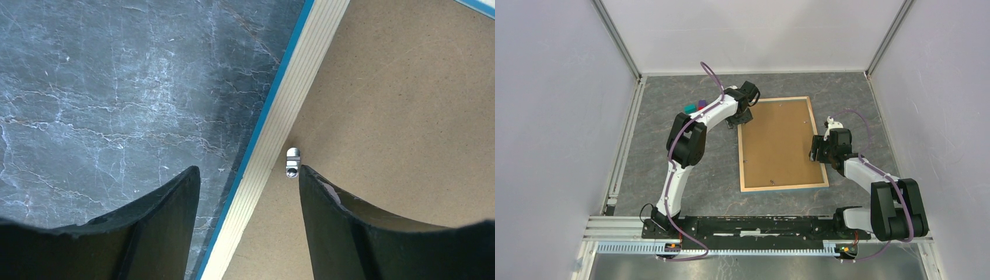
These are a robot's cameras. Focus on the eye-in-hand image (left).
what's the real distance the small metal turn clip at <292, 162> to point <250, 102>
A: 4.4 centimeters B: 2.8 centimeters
A: 4.4 centimeters

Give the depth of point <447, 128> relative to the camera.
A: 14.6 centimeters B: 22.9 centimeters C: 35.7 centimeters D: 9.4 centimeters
A: 14.6 centimeters

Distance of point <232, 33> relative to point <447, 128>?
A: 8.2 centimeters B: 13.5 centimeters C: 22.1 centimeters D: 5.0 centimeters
B: 13.5 centimeters

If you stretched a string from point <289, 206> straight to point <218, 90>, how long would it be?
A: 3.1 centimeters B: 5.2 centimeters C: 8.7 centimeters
C: 8.7 centimeters

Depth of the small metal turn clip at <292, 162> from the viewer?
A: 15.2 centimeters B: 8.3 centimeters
A: 15.2 centimeters

